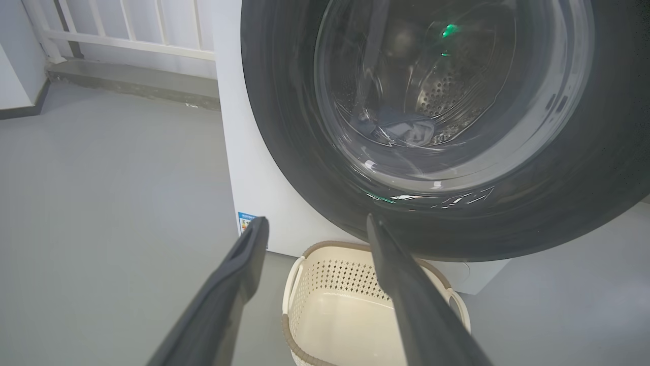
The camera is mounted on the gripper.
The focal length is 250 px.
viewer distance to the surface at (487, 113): 36.2 centimeters
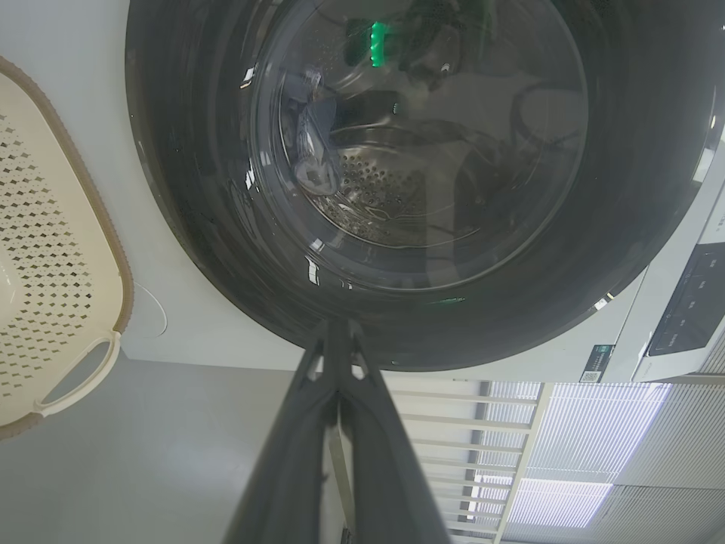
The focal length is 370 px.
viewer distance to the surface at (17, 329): 37.3 centimeters
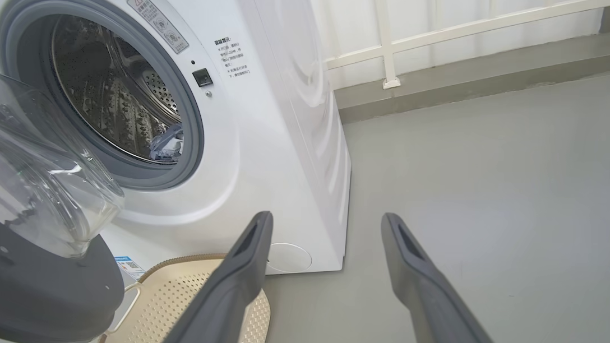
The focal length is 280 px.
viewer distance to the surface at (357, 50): 102.4 centimeters
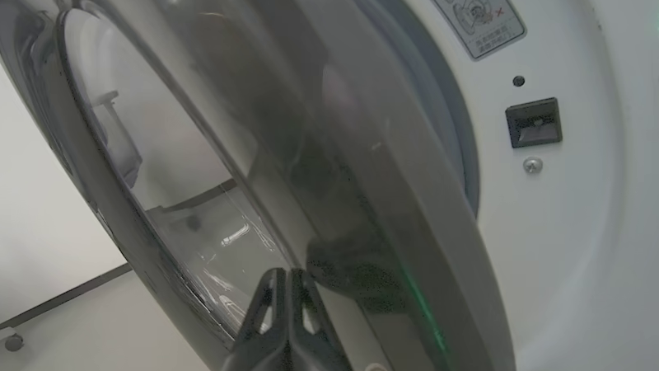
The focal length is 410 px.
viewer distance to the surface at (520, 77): 18.0 centimeters
